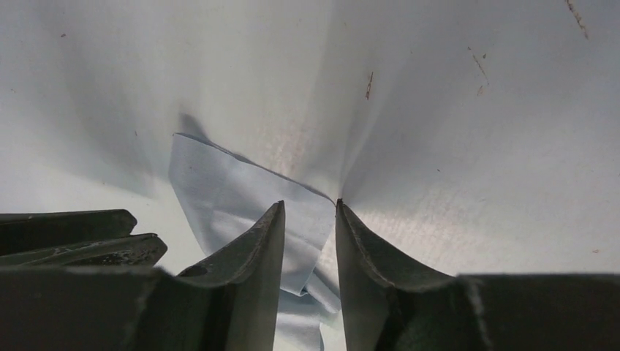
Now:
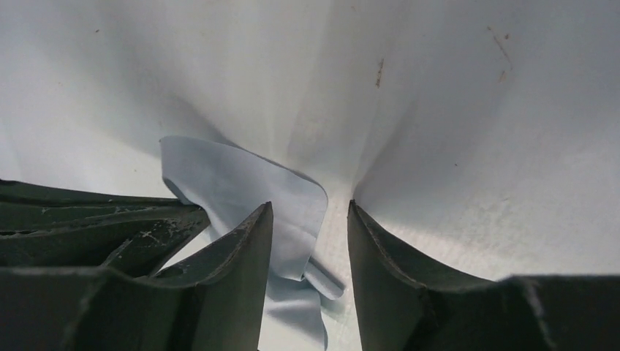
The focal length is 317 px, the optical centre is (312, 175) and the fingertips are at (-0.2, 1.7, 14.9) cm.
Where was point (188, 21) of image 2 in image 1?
[172, 29]
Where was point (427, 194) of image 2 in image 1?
[412, 197]
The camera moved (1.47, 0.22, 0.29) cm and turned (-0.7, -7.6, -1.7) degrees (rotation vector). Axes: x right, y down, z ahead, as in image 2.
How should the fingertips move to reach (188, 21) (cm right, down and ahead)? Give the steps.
Same point in image 1: (172, 29)
Lens distortion: small
Without the rotation = (172, 29) rotated by (0.7, 7.6, 1.7) degrees = (223, 28)
Parallax in x = 223 - 188 = 35 px
Pixels from centre = 223 - 312 = -89 px
Depth = (focal length × move right - pixels from centre × move ahead) / parallax = (317 × 1.47 - (-89) × 0.29) / 35 = (465.99 - (-25.81)) / 35 = 491.8 / 35 = 14.1 cm
Right of the camera = (x - centre x) × depth / focal length = (188 - 312) × 14.1 / 317 = -5.5 cm
Down from the camera = (y - centre y) × depth / focal length = (21 - 175) × 14.1 / 317 = -6.8 cm
Offset = (right, down, depth) - fingertips = (-5.5, -6.8, 14.1) - (-0.2, 1.7, 14.9) = (-5.3, -8.5, -0.8) cm
Between the fingers? no
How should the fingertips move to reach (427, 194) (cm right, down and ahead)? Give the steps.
Same point in image 1: (412, 197)
Lens distortion: small
Without the rotation = (412, 197) rotated by (0.7, 7.6, 1.7) degrees = (460, 198)
Parallax in x = 460 - 427 = 33 px
Pixels from centre = 460 - 312 = 148 px
Depth = (focal length × move right - pixels from centre × move ahead) / parallax = (317 × 1.47 - 148 × 0.29) / 33 = (465.99 - 42.92) / 33 = 423.07 / 33 = 12.8 cm
Right of the camera = (x - centre x) × depth / focal length = (427 - 312) × 12.8 / 317 = 4.6 cm
Down from the camera = (y - centre y) × depth / focal length = (194 - 175) × 12.8 / 317 = 0.8 cm
Offset = (right, down, depth) - fingertips = (4.6, 0.8, 12.8) - (-0.2, 1.7, 14.9) = (4.8, -0.9, -2.1) cm
Between the fingers? no
